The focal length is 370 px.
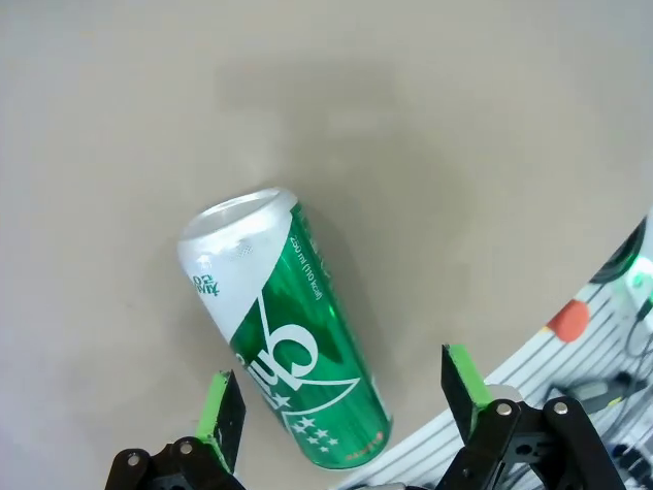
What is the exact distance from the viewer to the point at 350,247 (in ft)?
0.60

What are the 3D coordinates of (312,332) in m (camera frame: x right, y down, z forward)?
(-0.005, 0.032, 0.136)

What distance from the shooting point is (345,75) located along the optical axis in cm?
15.8

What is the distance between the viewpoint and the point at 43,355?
0.17 metres

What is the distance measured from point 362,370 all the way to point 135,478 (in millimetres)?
104

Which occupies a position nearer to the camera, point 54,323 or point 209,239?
point 209,239

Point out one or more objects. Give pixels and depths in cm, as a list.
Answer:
- can [291,332]: 13.3 cm

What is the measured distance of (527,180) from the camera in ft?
0.61

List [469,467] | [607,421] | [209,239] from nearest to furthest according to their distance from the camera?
[469,467] → [209,239] → [607,421]

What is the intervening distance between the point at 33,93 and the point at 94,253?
0.09m

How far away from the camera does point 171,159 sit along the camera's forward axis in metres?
0.16

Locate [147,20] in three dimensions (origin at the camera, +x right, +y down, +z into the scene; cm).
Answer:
(-8.2, -10.3, 13.6)

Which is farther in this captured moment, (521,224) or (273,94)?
(521,224)

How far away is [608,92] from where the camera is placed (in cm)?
17.8

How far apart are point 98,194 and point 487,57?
0.20m

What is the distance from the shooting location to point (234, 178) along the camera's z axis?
0.538 feet

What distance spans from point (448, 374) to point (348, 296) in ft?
0.24

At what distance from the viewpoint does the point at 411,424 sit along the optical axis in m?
0.22
